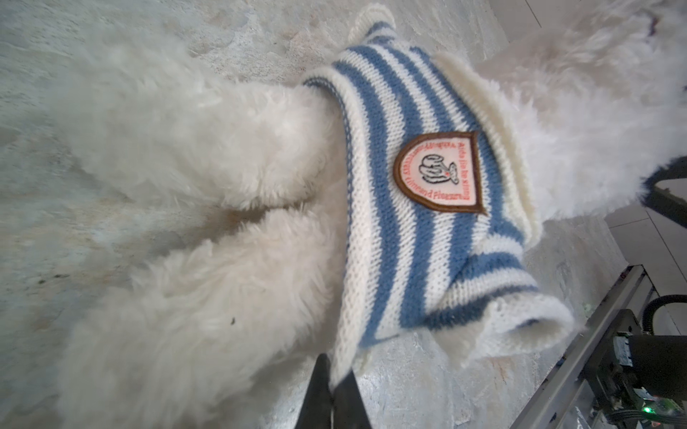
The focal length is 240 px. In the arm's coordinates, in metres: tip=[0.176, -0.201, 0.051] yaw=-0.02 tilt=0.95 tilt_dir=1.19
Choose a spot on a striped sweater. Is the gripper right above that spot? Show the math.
Striped sweater: at (442, 219)
Spot straight below the gripper: (289, 357)
Offset right in the picture ≈ 0.025 m
Offset up in the picture ≈ 0.047 m
Picture right, in the arm's axes = (cos(yaw), sin(yaw)) = (cos(-0.02), sin(-0.02)) = (1.000, -0.020)
Picture up, in the arm's axes = (-sin(yaw), cos(yaw)) = (0.020, 1.000)
Move = offset right · picture right + offset up · picture up = 0.025 · (1.000, -0.020) + 0.047 · (0.020, 1.000) = (0.026, 0.046) m
New position = tip + move = (0.176, -0.201) + (0.026, 0.046) = (0.202, -0.155) m
Length of the move = √(0.026² + 0.046²) = 0.053 m
Lined up (within 0.02 m)? 0.053 ≥ 0.02, so no
